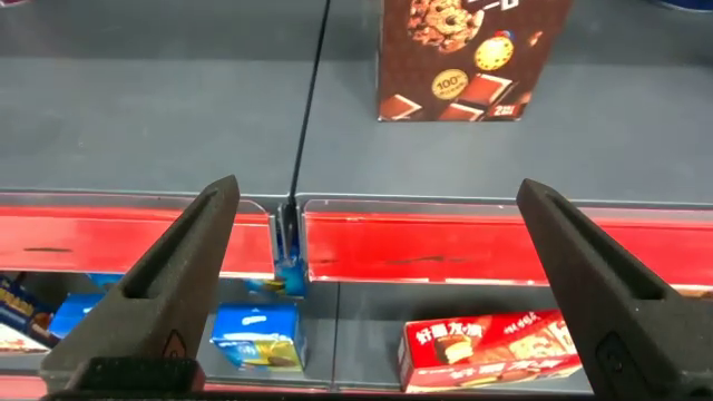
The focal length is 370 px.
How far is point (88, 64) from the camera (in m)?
0.27
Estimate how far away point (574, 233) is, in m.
0.10
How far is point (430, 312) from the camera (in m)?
0.53
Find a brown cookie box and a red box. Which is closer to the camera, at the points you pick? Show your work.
Brown cookie box: pixel (486, 95), depth ~ 21.1 cm
Red box: pixel (461, 352), depth ~ 42.1 cm
Compare the depths: 21.1 < 42.1
Closer: brown cookie box
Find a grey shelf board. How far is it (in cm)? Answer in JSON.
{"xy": [609, 139], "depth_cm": 21.5}
